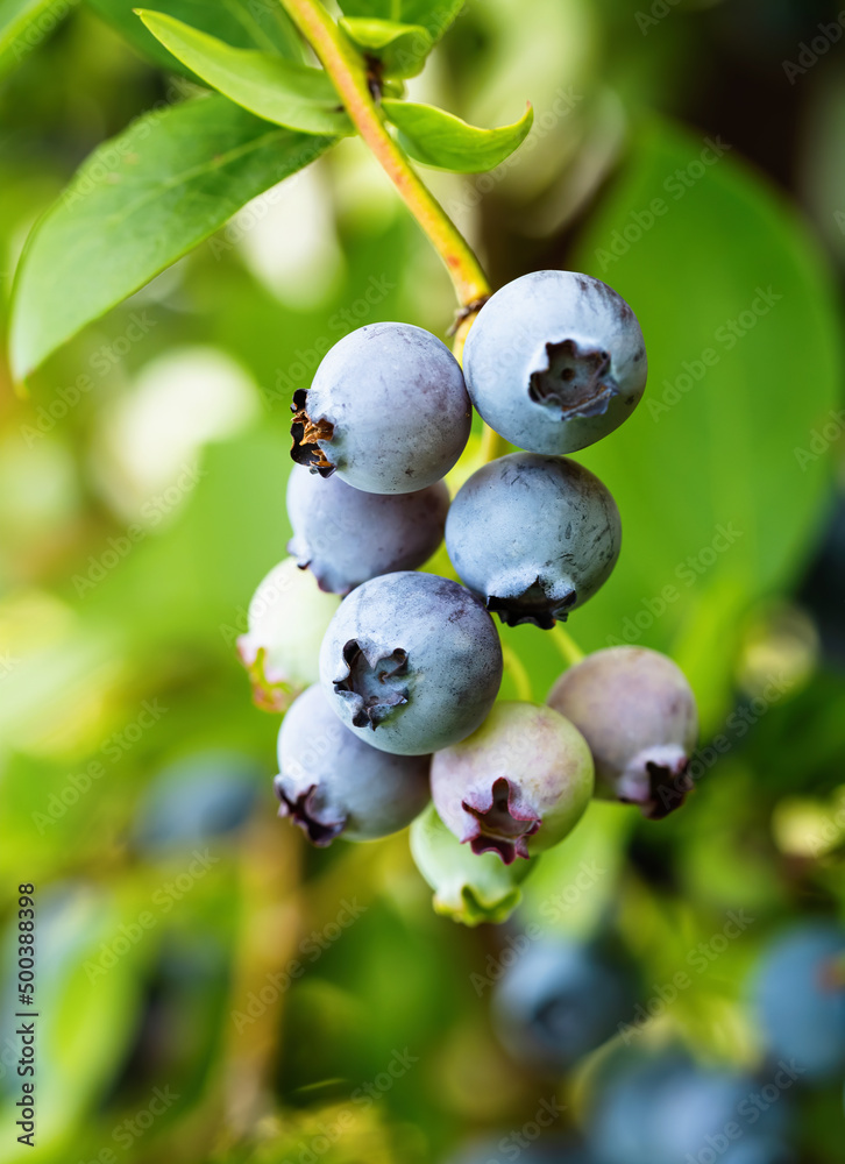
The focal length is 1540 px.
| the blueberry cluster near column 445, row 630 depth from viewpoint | 0.124 meters |
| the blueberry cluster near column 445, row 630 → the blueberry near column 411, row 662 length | 0.004 meters |
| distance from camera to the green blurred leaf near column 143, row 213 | 0.138 meters |
